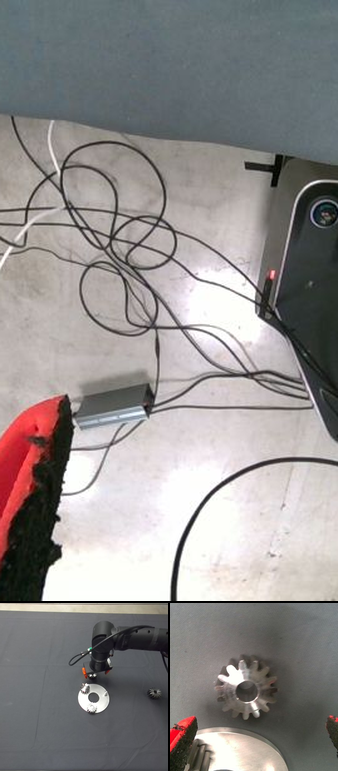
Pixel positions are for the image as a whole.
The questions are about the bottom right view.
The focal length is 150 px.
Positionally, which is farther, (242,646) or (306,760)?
(306,760)

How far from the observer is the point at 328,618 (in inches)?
3.99

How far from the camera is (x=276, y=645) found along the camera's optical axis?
0.105m

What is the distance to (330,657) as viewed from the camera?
112 mm

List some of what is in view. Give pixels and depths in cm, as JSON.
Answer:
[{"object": "gear", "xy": [247, 689], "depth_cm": 10.7}]

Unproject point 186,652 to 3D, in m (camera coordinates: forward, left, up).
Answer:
(0.103, 0.048, 0.024)

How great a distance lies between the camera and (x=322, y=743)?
14.5 cm

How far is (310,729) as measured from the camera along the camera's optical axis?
137 mm

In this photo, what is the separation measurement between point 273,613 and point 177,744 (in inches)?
3.80

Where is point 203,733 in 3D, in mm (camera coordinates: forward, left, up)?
(125, 43, -39)

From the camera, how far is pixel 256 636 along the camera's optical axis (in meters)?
0.102

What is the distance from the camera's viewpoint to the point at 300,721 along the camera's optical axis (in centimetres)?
13.2

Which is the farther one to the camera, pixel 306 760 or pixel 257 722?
pixel 306 760

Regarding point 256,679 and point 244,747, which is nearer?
point 256,679

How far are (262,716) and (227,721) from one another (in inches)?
1.22

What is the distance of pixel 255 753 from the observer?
0.446 feet
